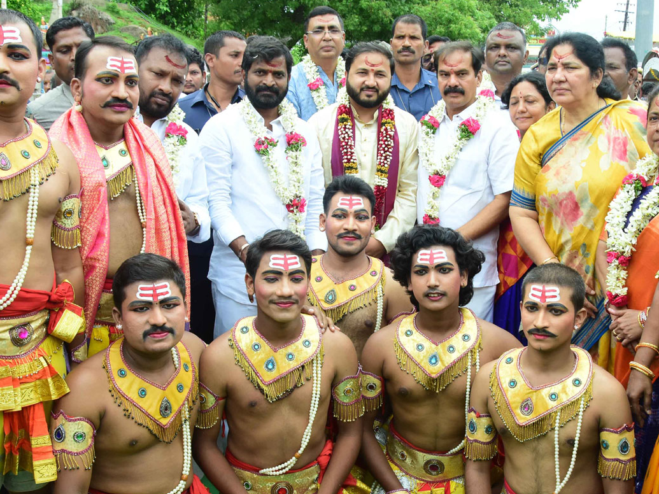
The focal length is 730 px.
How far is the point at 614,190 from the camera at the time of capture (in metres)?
4.27

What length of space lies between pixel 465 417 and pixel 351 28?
1542 centimetres

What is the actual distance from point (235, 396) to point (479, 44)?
16816 millimetres

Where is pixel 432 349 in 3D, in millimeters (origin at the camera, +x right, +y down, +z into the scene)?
(543, 541, 3841)

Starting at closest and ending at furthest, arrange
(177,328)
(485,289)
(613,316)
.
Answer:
(177,328), (613,316), (485,289)

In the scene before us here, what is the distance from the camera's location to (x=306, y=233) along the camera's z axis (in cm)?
500

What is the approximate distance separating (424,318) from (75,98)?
6.99ft

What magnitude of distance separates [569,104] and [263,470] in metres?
2.79

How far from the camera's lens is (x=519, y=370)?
355 centimetres

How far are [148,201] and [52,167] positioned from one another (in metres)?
0.57

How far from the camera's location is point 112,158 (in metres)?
3.65

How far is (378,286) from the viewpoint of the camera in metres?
4.23

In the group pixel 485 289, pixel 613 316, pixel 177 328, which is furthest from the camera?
pixel 485 289

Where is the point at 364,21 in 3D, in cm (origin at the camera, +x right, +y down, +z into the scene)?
(88, -564, 1836)

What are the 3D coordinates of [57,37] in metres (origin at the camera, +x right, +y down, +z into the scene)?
(-1.94, -1.49, 5.23)

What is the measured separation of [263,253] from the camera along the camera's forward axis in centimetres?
370

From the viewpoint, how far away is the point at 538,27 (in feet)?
80.4

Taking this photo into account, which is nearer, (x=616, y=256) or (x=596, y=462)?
(x=596, y=462)

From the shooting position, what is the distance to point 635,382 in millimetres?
3598

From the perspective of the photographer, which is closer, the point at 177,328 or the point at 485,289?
the point at 177,328

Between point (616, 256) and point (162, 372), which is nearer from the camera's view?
point (162, 372)

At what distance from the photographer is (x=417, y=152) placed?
526cm

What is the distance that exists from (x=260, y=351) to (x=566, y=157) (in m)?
2.22
